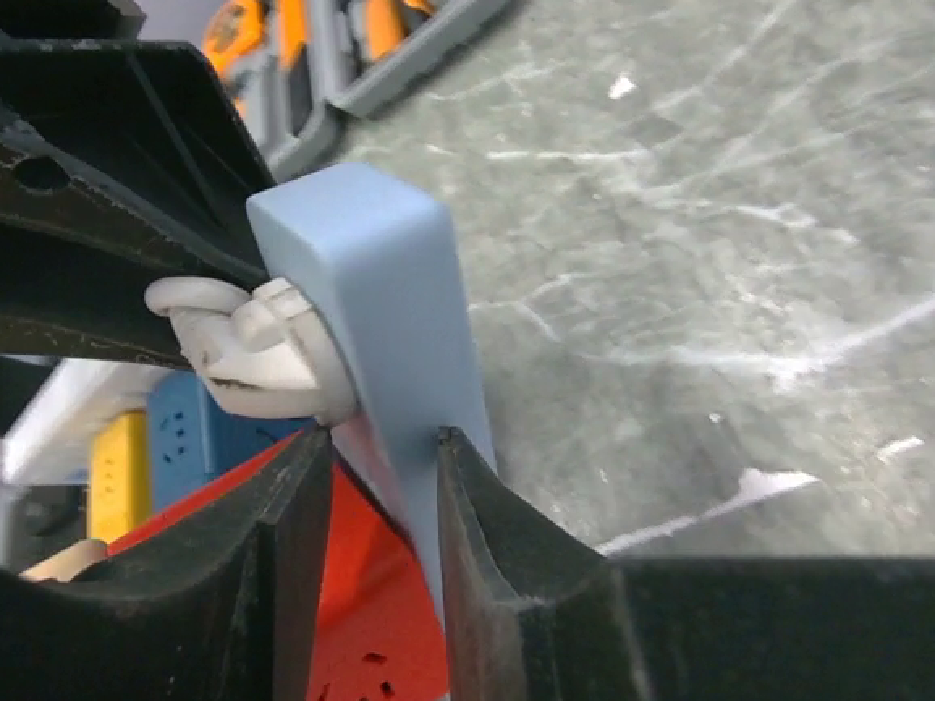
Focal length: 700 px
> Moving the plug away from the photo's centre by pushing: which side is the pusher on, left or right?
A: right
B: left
A
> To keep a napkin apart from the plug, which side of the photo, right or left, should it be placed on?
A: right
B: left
A
